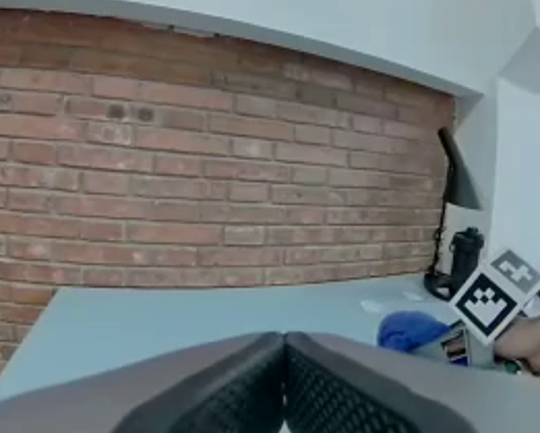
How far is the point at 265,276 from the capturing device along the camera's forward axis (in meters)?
0.893

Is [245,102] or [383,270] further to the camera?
[383,270]

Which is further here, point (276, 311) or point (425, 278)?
point (425, 278)

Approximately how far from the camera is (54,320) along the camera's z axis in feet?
1.858

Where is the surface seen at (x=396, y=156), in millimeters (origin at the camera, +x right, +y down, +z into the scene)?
(423, -195, 980)

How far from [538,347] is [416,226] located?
84.1 cm

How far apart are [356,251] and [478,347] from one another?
0.688 m

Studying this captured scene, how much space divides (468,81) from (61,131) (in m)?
1.211

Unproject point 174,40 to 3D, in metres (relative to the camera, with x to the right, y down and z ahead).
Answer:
(-0.250, -0.444, 0.706)

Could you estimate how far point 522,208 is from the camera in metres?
0.965

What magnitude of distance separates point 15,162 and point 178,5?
54.2cm

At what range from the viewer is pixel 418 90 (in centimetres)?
97.1

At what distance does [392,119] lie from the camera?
3.122ft

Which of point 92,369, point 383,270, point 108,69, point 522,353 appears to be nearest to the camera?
point 522,353

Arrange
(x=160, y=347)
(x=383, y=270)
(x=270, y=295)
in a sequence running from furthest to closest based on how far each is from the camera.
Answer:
1. (x=383, y=270)
2. (x=270, y=295)
3. (x=160, y=347)

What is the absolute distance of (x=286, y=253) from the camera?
90.3 centimetres

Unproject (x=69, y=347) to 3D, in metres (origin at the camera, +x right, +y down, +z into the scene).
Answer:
(-0.353, 0.238, 0.495)

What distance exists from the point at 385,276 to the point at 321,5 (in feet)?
2.851

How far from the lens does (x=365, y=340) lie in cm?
62.5

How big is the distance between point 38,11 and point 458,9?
4.137 ft

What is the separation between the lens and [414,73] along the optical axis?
2.679ft

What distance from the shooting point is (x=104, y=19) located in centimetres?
64.0

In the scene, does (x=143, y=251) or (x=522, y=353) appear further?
(x=143, y=251)
